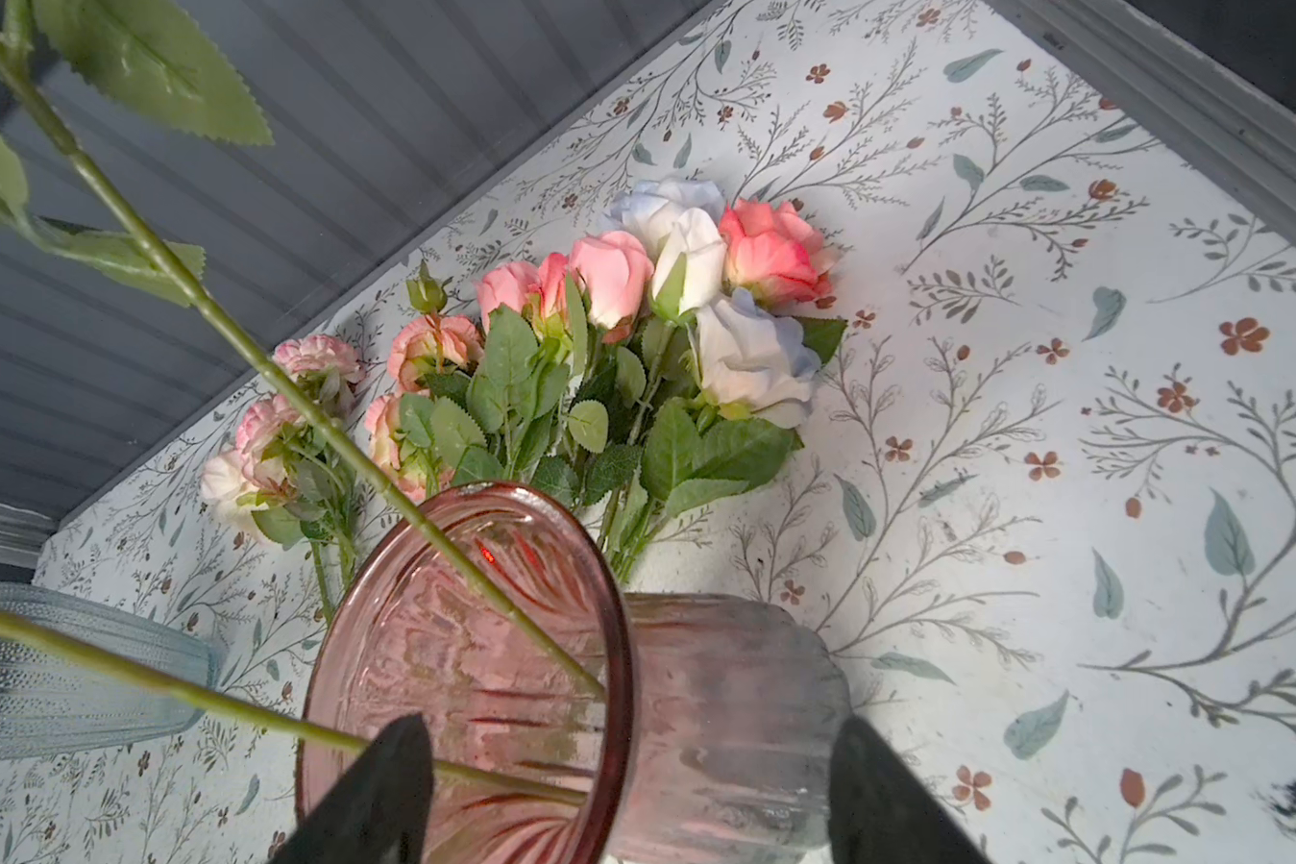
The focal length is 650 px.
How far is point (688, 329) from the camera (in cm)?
37.7
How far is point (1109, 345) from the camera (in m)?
0.301
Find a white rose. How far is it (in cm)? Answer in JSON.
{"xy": [761, 365], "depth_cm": 32.8}
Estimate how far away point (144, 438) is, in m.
0.800
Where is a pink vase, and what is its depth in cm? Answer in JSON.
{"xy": [696, 753], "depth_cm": 19.3}
